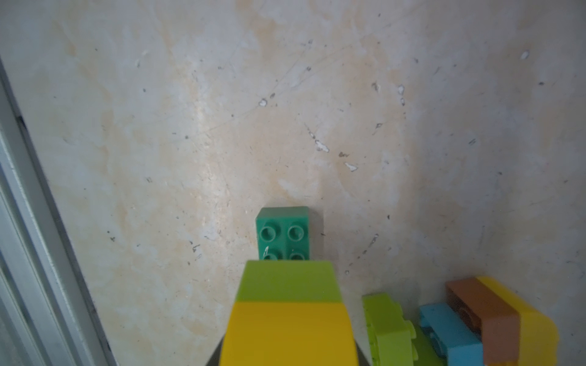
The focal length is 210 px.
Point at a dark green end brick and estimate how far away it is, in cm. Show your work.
Pixel: (284, 232)
Edge pixels: (256, 234), (309, 233)
Apparent size = sqrt((309 - 256)^2 + (234 - 233)^2) = 53 px
True size ≈ 3.1 cm
Depth = focal length * true size / apparent size = 210 * 3.1 / 53 = 12.3 cm
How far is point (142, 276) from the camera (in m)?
0.159
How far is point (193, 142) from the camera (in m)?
0.132
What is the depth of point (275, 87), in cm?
12.1
